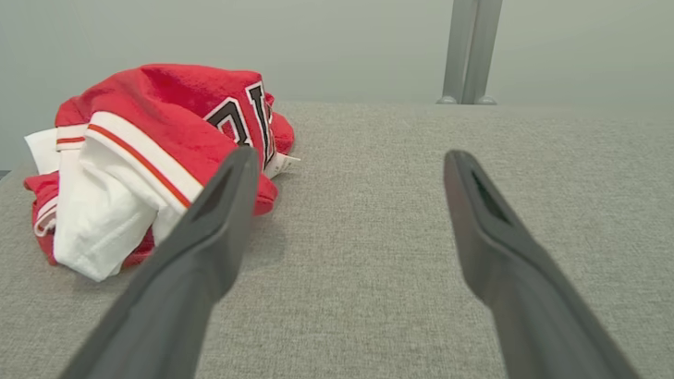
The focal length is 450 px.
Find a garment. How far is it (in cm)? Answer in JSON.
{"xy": [140, 141], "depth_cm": 25.1}
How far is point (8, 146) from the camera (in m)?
0.85
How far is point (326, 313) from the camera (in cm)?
23.9
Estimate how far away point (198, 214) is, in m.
0.09
